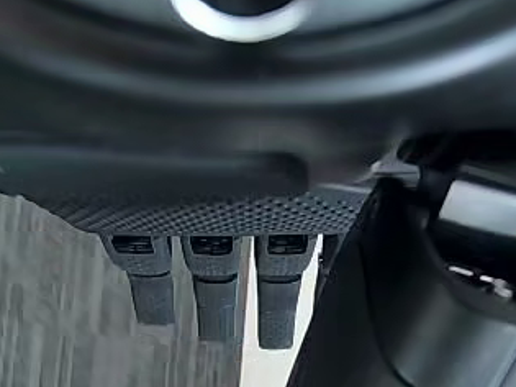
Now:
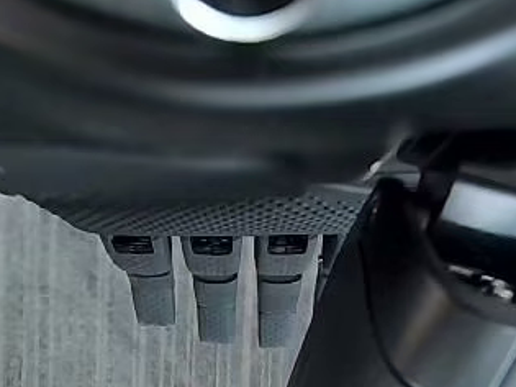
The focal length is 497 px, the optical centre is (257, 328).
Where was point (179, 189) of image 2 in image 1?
on the gripper
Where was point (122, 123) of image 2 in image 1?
on the gripper
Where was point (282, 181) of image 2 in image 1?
on the gripper
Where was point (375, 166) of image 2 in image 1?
on the gripper
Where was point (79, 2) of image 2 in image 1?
on the gripper
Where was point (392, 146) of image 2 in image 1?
on the gripper
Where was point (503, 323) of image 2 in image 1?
on the gripper
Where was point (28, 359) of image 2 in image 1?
out of view
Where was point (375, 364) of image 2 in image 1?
on the gripper
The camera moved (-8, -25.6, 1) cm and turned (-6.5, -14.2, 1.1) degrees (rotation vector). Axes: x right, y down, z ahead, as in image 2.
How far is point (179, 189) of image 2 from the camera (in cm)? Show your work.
Match in image 1: it moves with the camera, so can't triangulate
Depth by eye ≈ 7.0 cm
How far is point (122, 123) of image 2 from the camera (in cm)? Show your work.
Match in image 1: it moves with the camera, so can't triangulate
Depth by eye ≈ 5.4 cm
